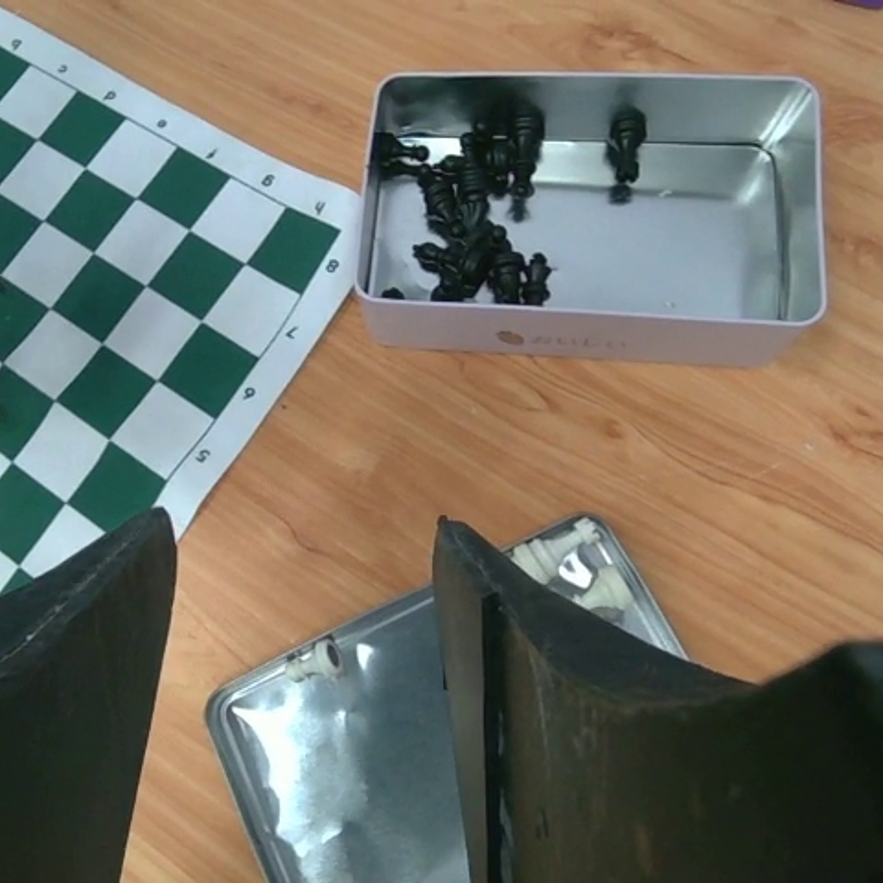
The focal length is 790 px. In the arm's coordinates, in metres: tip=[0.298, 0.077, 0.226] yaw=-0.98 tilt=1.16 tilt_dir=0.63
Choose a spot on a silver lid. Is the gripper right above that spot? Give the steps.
Silver lid: at (425, 773)
Where the gripper would land: (370, 610)
Error right in the image ≈ 0.022 m
Error up in the image ≈ -0.066 m
Image right, in the arm's axes = (cos(yaw), sin(yaw)) = (cos(-0.98), sin(-0.98)) = (0.557, -0.830)
Image up, in the arm's axes = (-sin(yaw), cos(yaw)) = (0.830, 0.557)
Move = error right · image right + error up · image up = 0.022 · (0.557, -0.830) + (-0.066) · (0.830, 0.557) = (-0.043, -0.055) m
Goal = tip + move = (0.298, 0.077) + (-0.043, -0.055) = (0.255, 0.022) m
Length of the move = √((-0.043)² + (-0.055)²) = 0.070 m
Lined up (within 0.02 m)? 0.070 ≥ 0.02, so no
